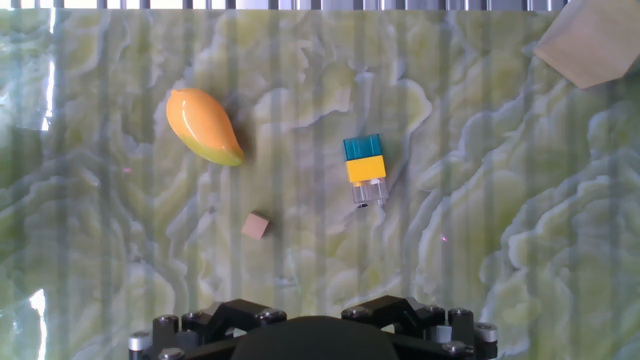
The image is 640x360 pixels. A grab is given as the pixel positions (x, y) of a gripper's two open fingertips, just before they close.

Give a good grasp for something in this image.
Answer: [[335, 174], [392, 166]]

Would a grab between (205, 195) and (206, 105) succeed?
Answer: No

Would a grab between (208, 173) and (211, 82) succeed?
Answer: Yes

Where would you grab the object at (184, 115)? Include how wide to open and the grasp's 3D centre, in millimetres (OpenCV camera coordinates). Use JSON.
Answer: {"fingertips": [[183, 154], [236, 104]], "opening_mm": 67, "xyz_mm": [-103, -42, 414]}

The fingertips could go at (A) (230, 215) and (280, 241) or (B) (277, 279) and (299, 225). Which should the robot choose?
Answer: A

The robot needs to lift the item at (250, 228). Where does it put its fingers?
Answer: [[237, 216], [277, 233]]

